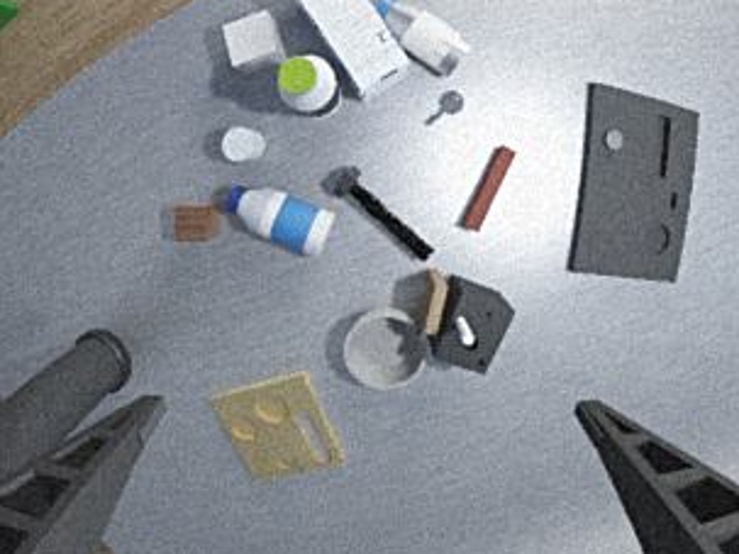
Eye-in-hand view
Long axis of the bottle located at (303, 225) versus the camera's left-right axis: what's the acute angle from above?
23°
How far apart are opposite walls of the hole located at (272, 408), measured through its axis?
4 cm
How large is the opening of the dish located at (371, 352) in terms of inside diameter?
8 cm
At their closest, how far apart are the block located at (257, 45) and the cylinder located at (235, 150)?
6 cm
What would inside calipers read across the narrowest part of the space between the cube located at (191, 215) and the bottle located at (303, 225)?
2 cm
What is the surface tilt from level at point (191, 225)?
1°
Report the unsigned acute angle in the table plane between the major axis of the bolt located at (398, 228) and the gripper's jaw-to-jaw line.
41°
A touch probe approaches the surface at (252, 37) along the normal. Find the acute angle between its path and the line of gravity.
0°
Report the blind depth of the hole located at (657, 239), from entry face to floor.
1 cm
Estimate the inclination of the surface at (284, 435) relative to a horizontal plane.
1°
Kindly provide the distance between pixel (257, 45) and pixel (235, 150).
11 cm
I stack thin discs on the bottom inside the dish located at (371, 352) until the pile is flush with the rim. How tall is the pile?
4 cm
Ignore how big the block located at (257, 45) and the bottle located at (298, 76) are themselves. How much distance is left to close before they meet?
3 cm
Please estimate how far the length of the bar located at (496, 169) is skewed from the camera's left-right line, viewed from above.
66°
